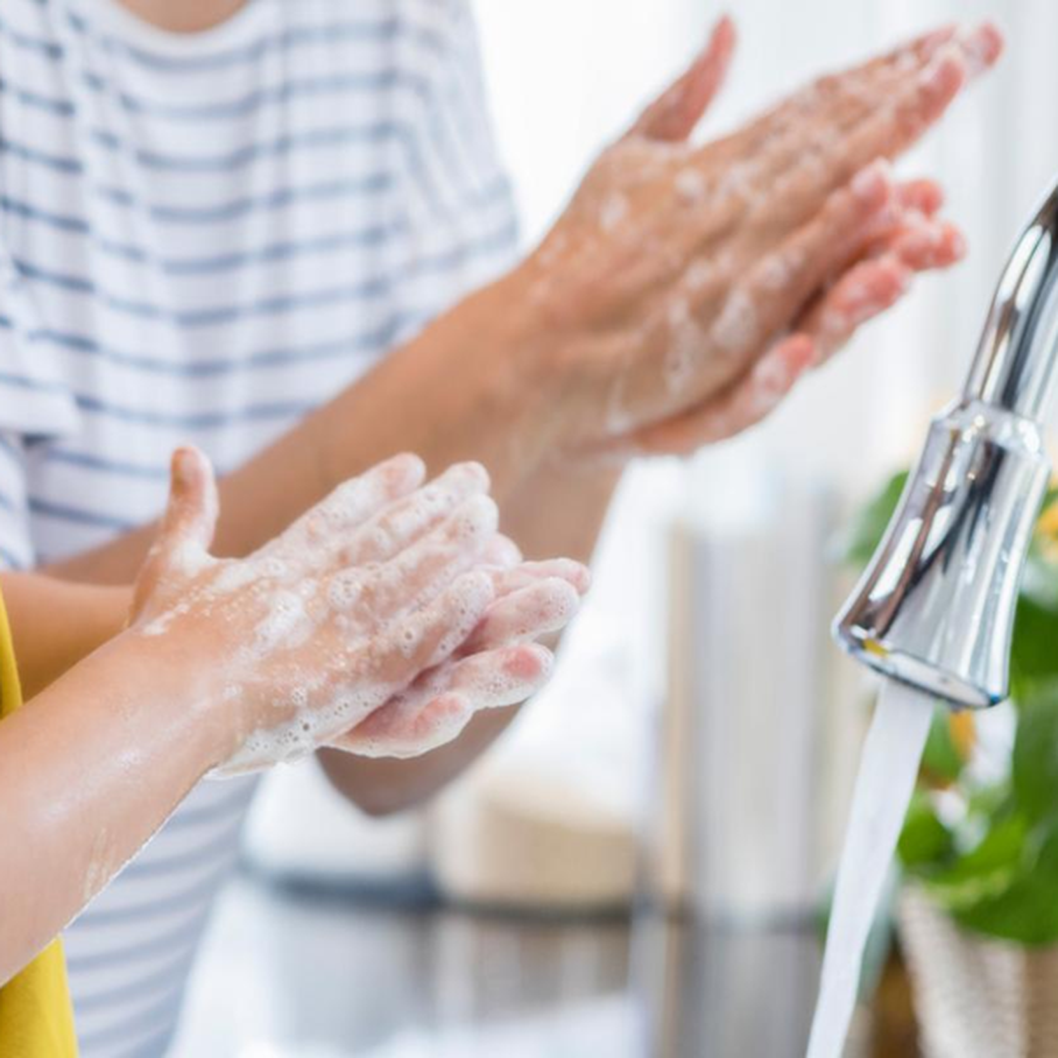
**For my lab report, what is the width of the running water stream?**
0.016 m

